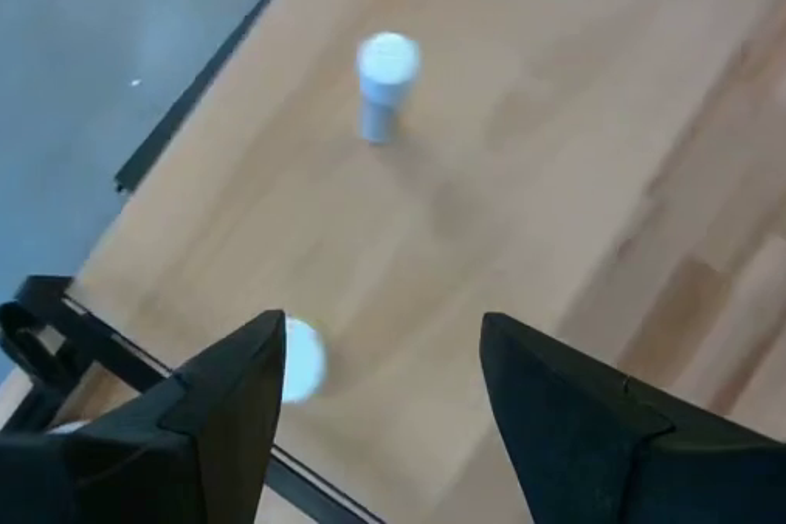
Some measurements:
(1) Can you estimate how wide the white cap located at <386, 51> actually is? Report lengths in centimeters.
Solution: Approximately 2.0 cm.
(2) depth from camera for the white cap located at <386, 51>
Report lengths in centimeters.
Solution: Approximately 16.2 cm.
